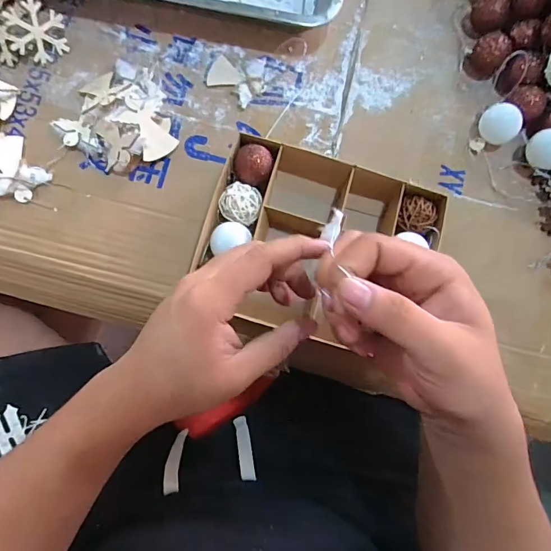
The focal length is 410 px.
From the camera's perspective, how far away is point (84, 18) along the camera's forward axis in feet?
1.39

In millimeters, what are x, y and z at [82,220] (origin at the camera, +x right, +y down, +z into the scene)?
(-185, -52, 392)

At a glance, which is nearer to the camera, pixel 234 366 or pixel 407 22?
pixel 234 366

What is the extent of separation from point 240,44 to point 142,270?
0.889 ft

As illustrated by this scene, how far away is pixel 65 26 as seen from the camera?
0.42m

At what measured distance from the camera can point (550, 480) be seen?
120.9 cm

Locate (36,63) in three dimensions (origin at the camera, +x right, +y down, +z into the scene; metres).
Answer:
(-0.239, -0.212, 0.409)

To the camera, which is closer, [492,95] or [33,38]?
[33,38]

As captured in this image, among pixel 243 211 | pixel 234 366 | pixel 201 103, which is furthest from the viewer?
pixel 201 103

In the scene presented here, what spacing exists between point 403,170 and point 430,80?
11.1cm

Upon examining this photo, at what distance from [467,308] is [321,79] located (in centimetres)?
31.9

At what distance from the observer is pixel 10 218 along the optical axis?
0.38 meters

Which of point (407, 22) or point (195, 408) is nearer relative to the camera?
point (195, 408)

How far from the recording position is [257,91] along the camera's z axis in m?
0.42

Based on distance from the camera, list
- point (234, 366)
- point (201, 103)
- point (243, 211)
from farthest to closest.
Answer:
1. point (201, 103)
2. point (243, 211)
3. point (234, 366)

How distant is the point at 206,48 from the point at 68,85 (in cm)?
14.7

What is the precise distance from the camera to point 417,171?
0.42m

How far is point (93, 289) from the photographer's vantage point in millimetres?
391

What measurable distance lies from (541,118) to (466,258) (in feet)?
0.55

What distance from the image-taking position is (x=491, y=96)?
1.466 feet

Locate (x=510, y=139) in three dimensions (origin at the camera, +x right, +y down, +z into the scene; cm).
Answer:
(24.3, -14.0, 42.2)

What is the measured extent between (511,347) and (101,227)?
0.42 meters

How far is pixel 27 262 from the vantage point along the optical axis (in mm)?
382
